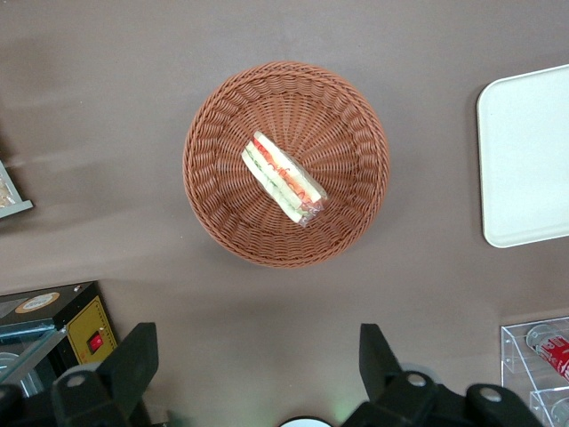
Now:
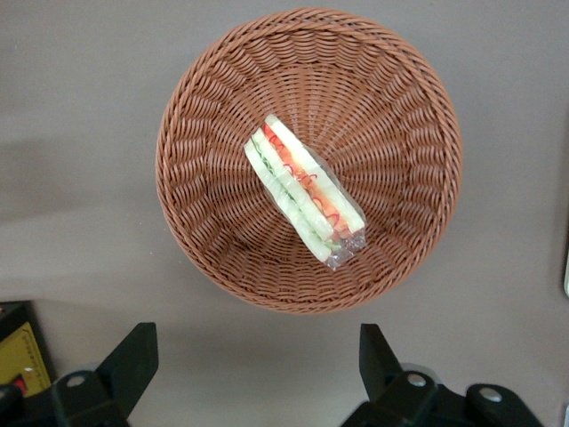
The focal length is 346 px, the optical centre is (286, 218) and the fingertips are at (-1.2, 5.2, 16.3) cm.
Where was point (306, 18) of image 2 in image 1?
[273, 68]
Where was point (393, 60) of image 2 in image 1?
[333, 89]
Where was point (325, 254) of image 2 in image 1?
[298, 218]
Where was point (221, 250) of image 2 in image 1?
[232, 228]
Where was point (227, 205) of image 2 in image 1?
[233, 197]
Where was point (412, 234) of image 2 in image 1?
[363, 204]
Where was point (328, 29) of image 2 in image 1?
[288, 74]
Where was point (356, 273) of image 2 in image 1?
[328, 236]
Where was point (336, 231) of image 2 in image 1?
[303, 202]
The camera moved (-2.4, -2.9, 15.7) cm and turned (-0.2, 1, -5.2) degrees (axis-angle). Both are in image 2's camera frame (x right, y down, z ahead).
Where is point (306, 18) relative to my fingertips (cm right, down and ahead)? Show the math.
Match in image 1: (273, 68)
Lens distortion: small
Corrected for the turn = (273, 68) rotated by (0.2, -1, 5.2) degrees = (281, 66)
Parallax in y = 66 - 18 = 48 px
Pixels from centre = 66 - 218 = -152 px
Depth = (focal length * move down - pixels from centre * move ahead) / parallax = (346 * (-2.9) - (-152) * 15.7) / 48 = (-1003.4 - (-2386.4)) / 48 = 1383 / 48 = 28.8 cm
Right of the camera: about 1.6 cm
Down from the camera: about -16.8 cm
Offset = (right, down, depth) - fingertips = (1.6, -16.8, 28.8) - (-1.2, 5.2, 16.3) = (2.8, -22.0, 12.5) cm
Would closing now pinch that exact spot? no
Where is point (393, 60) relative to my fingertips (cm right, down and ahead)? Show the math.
Match in image 1: (333, 89)
Lens distortion: small
Corrected for the turn = (333, 89) rotated by (0.2, -1, 5.2) degrees = (338, 92)
Parallax in x = 338 - 393 = -55 px
Pixels from centre = 338 - 286 = 52 px
Depth = (focal length * move right - pixels from centre * move ahead) / parallax = (346 * (-2.4) - 52 * 15.7) / (-55) = (-830.4 - 816.4) / (-55) = -1646.8 / (-55) = 29.9 cm
Right of the camera = (x - centre x) * depth / focal length = (393 - 286) * 29.9 / 346 = 9.2 cm
Down from the camera = (y - centre y) * depth / focal length = (60 - 218) * 29.9 / 346 = -13.7 cm
Offset = (right, down, depth) - fingertips = (9.2, -13.7, 29.9) - (-1.2, 5.2, 16.3) = (10.4, -18.9, 13.6) cm
Would closing now pinch that exact spot? no
